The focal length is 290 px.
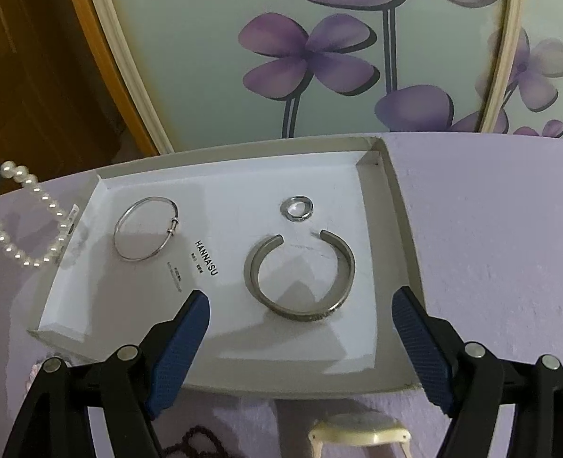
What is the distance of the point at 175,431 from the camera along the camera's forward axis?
0.140 meters

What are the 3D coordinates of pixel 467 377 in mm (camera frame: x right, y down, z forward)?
(52, 43, 62)

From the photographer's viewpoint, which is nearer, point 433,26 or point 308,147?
point 308,147

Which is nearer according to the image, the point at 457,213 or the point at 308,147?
the point at 457,213

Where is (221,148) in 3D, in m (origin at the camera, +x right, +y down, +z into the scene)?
(-0.054, -0.071, 0.248)

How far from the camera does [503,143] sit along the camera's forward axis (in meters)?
0.232

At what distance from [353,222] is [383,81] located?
46.4cm

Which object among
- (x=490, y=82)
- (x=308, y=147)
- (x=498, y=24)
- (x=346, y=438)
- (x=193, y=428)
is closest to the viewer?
(x=346, y=438)

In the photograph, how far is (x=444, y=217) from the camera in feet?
0.646

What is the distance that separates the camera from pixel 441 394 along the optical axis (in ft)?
0.211

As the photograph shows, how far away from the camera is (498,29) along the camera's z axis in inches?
14.13

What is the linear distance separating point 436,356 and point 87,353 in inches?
9.10

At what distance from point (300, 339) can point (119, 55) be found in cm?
63.5

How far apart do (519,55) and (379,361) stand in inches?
29.10

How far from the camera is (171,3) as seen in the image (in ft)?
1.299

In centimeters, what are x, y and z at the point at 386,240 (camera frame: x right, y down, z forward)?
(7.2, 0.8, 19.1)

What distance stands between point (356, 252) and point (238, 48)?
0.490 metres

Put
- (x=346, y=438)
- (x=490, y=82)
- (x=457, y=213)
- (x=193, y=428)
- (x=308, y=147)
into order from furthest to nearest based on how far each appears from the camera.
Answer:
1. (x=490, y=82)
2. (x=308, y=147)
3. (x=457, y=213)
4. (x=193, y=428)
5. (x=346, y=438)

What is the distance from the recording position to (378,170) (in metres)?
0.224

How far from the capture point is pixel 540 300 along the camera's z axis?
0.141m

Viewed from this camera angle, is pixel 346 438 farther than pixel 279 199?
No

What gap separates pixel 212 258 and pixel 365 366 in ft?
0.424

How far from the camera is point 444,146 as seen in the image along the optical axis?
24.0 cm
